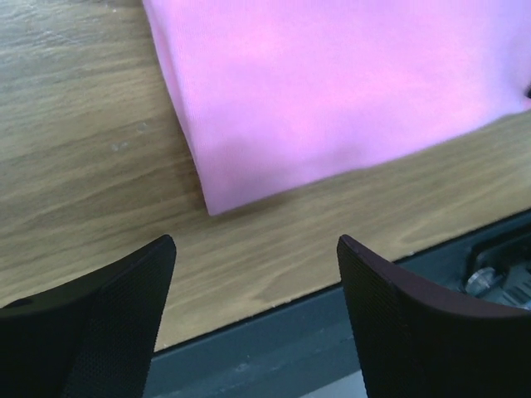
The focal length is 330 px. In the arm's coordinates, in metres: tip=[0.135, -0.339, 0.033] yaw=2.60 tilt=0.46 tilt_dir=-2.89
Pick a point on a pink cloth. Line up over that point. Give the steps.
Pink cloth: at (295, 93)
Going straight down, the gripper lands at: (240, 217)
Offset right in the image ≈ 0.025 m
Offset up in the image ≈ 0.062 m
Image right, in the arm's axes = (cos(yaw), sin(yaw)) = (cos(2.60), sin(2.60)) = (-0.857, 0.516)
Image up, in the arm's axes = (-sin(yaw), cos(yaw)) = (-0.516, -0.857)
Move = offset right × image right + offset up × image up = 0.025 × (-0.857, 0.516) + 0.062 × (-0.516, -0.857) = (-0.053, -0.040) m
Target = tip + move = (0.135, -0.339) + (-0.053, -0.040) = (0.082, -0.379) m
Distance to move = √((-0.053)² + (-0.040)²) = 0.066 m
Lined up before moving (within 0.02 m)? 0.066 ≥ 0.02, so no
